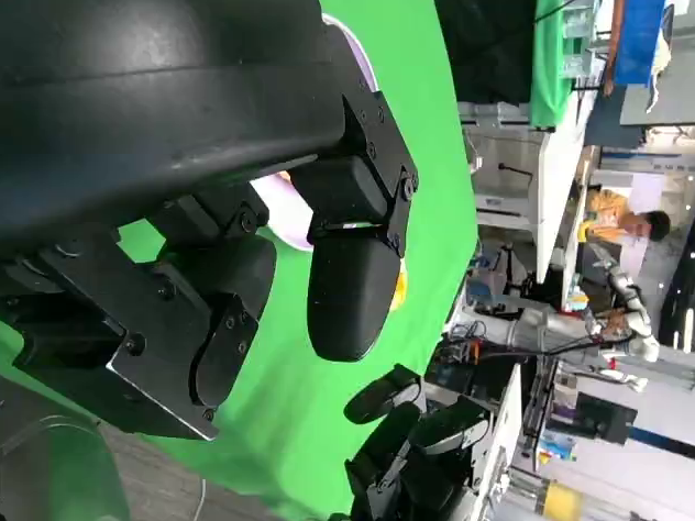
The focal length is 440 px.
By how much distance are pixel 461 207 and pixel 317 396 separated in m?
0.46

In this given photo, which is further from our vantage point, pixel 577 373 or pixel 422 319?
pixel 577 373

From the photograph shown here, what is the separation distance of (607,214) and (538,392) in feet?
4.16

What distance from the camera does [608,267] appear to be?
239.3 centimetres

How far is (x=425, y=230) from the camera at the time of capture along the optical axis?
65.1 cm

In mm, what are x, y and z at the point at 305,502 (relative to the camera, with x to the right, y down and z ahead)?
(-46, 267, 472)

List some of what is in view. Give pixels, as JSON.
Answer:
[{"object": "person", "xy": [628, 221]}]

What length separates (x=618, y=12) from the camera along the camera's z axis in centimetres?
89.1

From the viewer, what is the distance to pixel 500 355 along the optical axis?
260.5 cm

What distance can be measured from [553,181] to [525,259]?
2017mm

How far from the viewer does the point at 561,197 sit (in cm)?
151.1

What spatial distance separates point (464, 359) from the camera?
2.65 metres

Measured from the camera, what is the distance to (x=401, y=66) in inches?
20.30

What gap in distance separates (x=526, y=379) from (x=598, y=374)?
1.512 ft

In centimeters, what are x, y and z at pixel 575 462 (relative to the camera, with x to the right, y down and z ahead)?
(149.2, 132.6, 278.2)

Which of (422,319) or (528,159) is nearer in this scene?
(422,319)

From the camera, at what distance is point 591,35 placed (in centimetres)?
87.9

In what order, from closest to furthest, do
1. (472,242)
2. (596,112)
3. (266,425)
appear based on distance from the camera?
(266,425) < (472,242) < (596,112)
